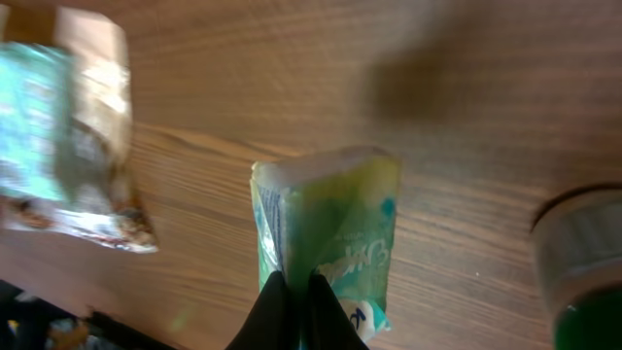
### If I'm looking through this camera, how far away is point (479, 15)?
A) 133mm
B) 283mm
A

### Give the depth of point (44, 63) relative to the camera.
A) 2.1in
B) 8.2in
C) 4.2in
B

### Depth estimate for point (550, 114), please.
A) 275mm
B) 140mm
B

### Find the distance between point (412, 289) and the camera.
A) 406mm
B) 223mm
B

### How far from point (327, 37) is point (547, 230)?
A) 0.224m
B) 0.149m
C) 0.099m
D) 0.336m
B

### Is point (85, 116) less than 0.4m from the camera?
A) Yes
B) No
A

